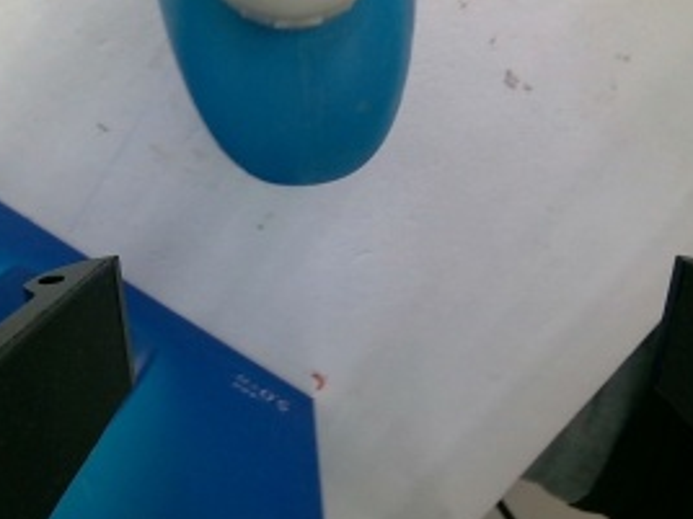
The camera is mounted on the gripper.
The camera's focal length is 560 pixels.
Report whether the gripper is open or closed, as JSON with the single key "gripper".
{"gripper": "open"}
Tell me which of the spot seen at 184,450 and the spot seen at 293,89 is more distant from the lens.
The spot seen at 184,450.
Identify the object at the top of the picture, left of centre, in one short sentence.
It is a smooth, rounded blue object with a whitish part on top.
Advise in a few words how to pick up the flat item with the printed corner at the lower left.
Grip it gently by an edge.
